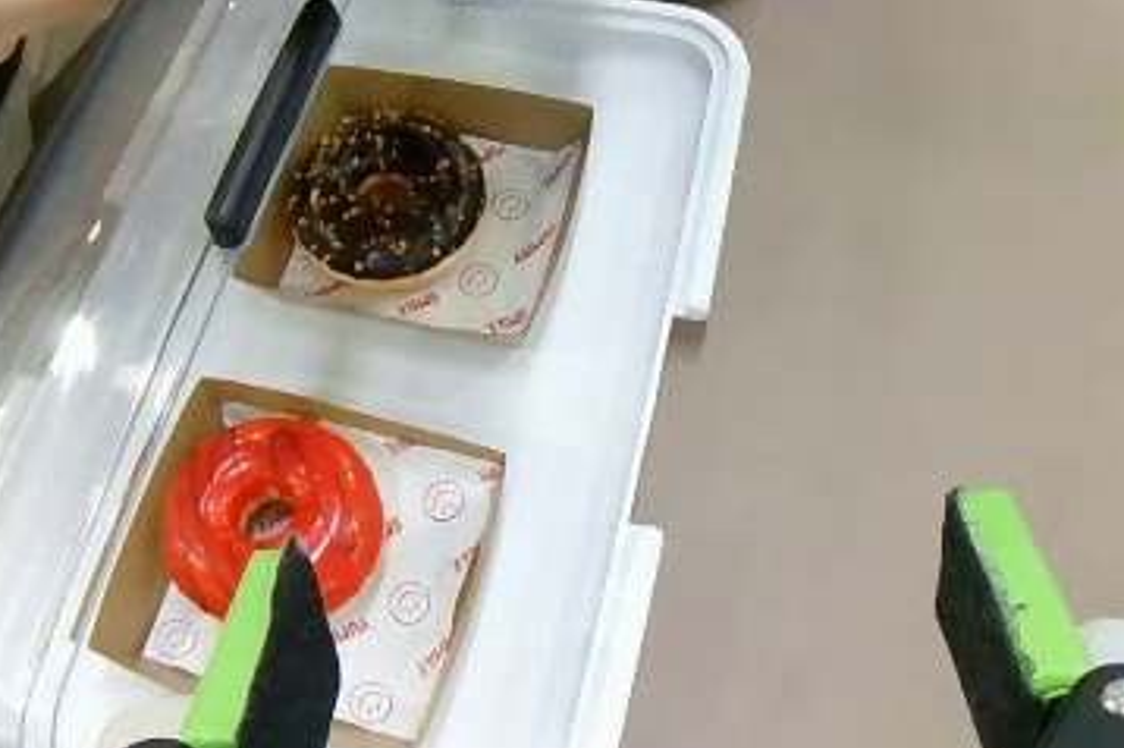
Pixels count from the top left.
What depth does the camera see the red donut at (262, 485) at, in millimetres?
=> Approximately 451mm
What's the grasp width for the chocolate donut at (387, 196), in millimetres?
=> Approximately 90mm
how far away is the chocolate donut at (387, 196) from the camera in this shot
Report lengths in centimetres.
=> Approximately 53.3cm
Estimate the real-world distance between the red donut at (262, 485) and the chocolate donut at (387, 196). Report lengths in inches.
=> Approximately 6.0in
